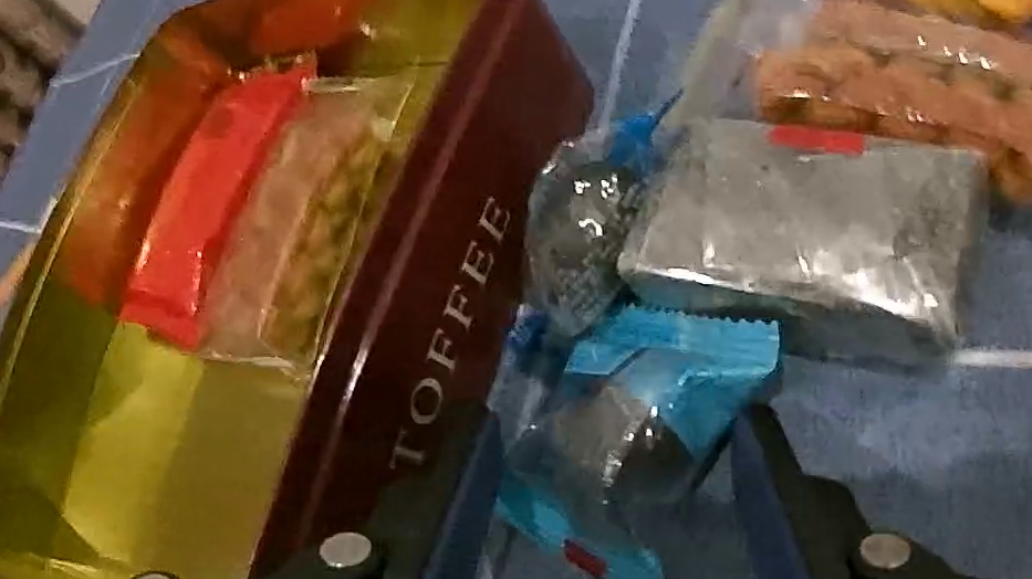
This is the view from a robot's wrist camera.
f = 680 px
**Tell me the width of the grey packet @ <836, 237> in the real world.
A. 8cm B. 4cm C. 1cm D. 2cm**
B

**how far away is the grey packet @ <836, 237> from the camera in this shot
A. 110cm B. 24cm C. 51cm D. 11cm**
D

